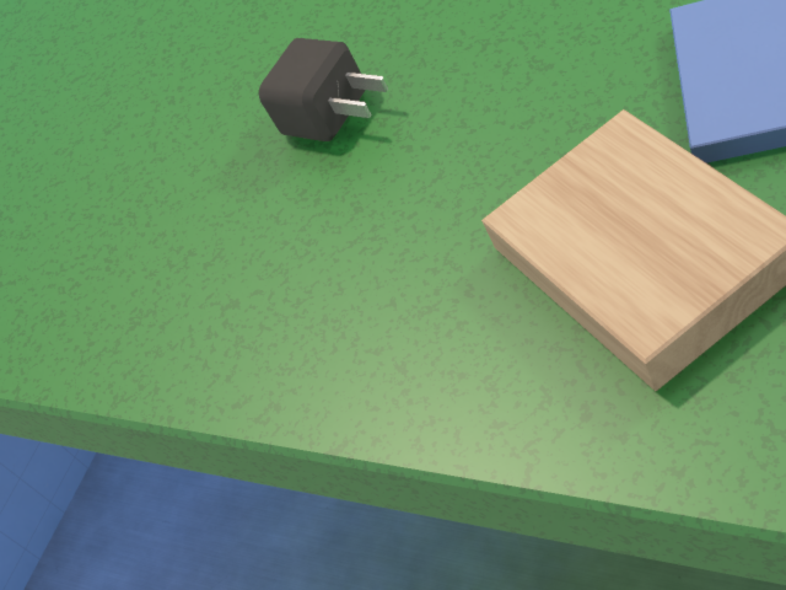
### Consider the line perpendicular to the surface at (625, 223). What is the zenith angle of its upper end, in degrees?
About 0°

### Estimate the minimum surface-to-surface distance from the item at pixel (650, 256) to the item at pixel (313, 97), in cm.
About 7.6 cm

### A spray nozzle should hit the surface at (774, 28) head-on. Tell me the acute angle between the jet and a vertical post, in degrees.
About 0°

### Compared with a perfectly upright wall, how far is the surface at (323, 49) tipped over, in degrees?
About 88°

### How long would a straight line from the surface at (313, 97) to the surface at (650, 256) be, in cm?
About 14.3 cm

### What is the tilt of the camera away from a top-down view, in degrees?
About 43°

